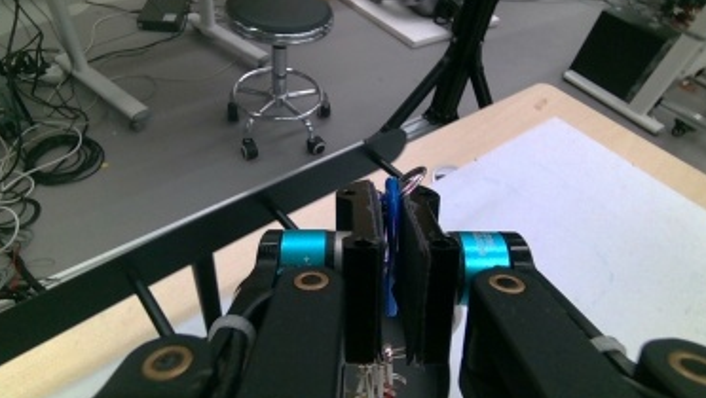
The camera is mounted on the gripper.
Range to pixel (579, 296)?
0.41 m
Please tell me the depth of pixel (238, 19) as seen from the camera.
1.13 m
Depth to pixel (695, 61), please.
1.70 m
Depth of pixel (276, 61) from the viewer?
1.32 m
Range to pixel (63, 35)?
1.38 m
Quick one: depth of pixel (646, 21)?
1.83 m
